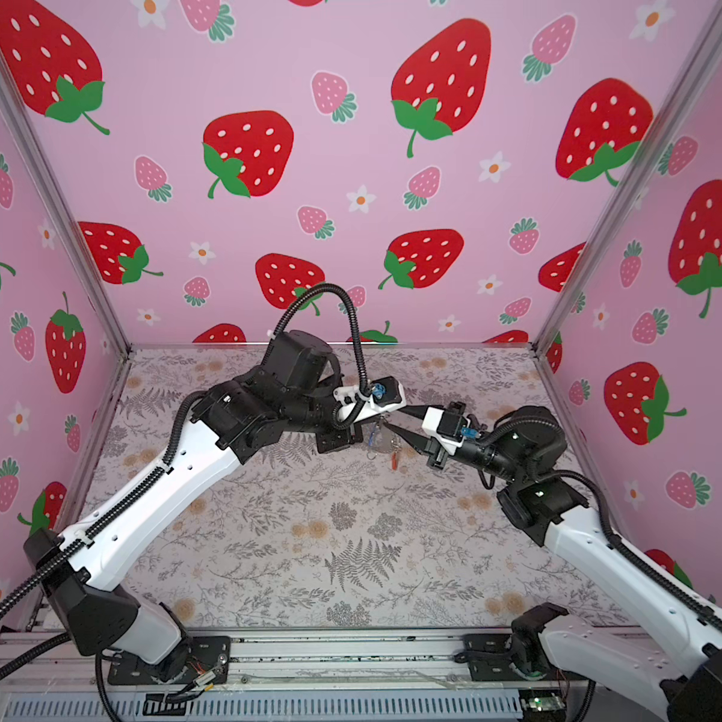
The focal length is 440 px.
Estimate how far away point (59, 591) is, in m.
0.40
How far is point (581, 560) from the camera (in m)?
0.52
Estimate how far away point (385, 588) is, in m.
0.84
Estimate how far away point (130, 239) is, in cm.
102.1
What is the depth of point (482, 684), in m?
0.73
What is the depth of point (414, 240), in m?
1.03
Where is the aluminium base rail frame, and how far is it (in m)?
(361, 675), 0.744 m
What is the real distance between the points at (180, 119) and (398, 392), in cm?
69.0
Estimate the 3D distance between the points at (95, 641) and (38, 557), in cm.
10.7
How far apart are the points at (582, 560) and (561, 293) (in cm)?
83.5
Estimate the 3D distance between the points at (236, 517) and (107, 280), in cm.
67.8
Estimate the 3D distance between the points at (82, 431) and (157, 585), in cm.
44.0
